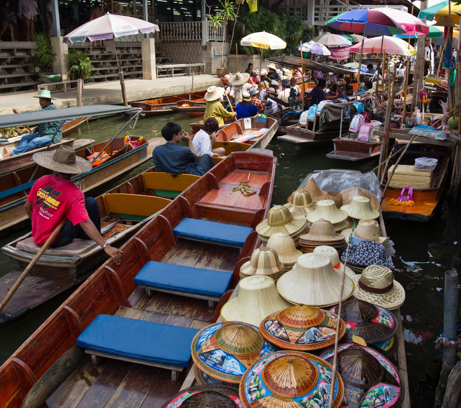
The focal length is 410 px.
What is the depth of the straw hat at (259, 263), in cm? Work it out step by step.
Edge pixels: (239, 268), (284, 268)
Physical size ≈ 33.9 cm
Size in pixels = 284 − 239 = 45 px
Depth = focal length × physical size ÷ size in pixels = 410 × 33.9 ÷ 45 = 308.9 cm
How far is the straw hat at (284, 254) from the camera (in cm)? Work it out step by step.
Edge pixels: (270, 236), (293, 266)
Physical size ≈ 31.4 cm
Size in pixels = √((293 − 270)² + (266 − 236)²) = 38 px
Depth = focal length × physical size ÷ size in pixels = 410 × 31.4 ÷ 38 = 338.8 cm
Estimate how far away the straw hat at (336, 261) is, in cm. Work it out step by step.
Edge pixels: (318, 245), (355, 274)
Physical size ≈ 37.8 cm
Size in pixels = √((355 − 318)² + (274 − 245)²) = 47 px
Depth = focal length × physical size ÷ size in pixels = 410 × 37.8 ÷ 47 = 329.7 cm
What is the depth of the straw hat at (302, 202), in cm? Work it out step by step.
Edge pixels: (293, 191), (314, 210)
Physical size ≈ 30.7 cm
Size in pixels = √((314 − 293)² + (210 − 191)²) = 28 px
Depth = focal length × physical size ÷ size in pixels = 410 × 30.7 ÷ 28 = 449.5 cm
